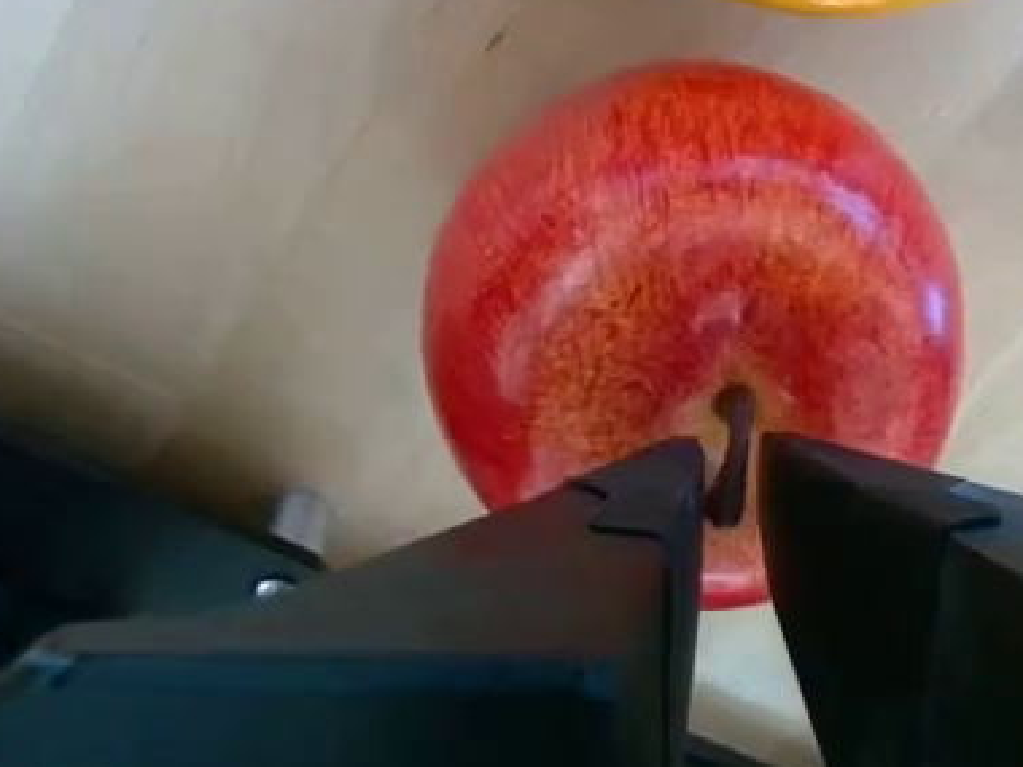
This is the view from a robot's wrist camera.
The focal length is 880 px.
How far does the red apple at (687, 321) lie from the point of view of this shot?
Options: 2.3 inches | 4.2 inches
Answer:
4.2 inches
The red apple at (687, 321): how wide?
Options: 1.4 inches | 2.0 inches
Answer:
2.0 inches
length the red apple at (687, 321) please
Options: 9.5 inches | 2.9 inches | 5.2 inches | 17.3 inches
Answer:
2.9 inches
